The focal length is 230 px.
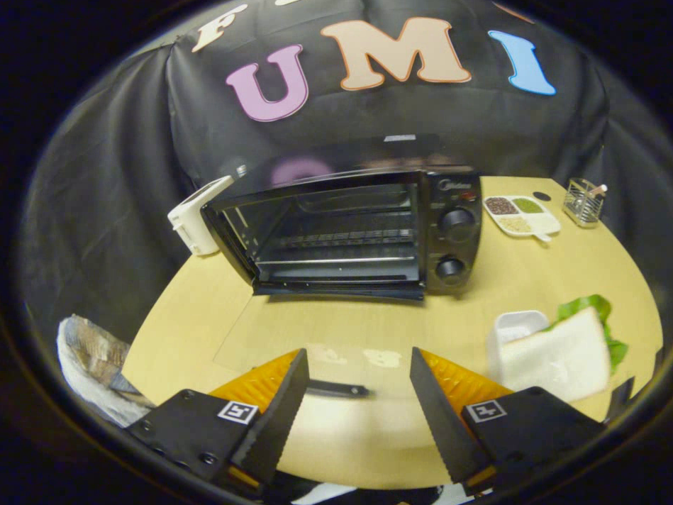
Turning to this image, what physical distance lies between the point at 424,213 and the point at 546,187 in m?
0.643

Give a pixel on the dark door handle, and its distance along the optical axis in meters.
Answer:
[340,387], 0.217 meters

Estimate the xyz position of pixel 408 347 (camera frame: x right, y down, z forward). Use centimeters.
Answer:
(8.5, 13.4, 25.4)

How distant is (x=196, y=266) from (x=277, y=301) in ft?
1.135

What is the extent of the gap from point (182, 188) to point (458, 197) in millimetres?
972

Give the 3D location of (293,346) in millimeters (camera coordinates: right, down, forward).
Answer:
(-62, 148, 295)

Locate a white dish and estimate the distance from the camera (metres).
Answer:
(515,327), 0.210 metres

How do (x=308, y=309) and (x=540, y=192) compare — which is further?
(x=540, y=192)

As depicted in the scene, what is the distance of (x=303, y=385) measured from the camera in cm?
12.0

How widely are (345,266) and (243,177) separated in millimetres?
231

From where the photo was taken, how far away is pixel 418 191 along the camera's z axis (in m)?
0.206

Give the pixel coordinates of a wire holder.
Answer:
[581, 201]

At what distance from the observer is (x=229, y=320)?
366 millimetres

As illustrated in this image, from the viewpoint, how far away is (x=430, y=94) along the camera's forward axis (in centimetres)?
45.0

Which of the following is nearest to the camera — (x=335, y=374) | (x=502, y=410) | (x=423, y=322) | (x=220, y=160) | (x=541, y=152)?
(x=502, y=410)

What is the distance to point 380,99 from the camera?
0.501 metres

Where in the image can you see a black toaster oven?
(360,230)

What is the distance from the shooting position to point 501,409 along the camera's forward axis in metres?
0.048

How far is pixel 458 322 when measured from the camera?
0.260 meters

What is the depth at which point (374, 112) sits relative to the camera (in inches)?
21.14

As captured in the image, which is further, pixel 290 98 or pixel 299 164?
pixel 290 98
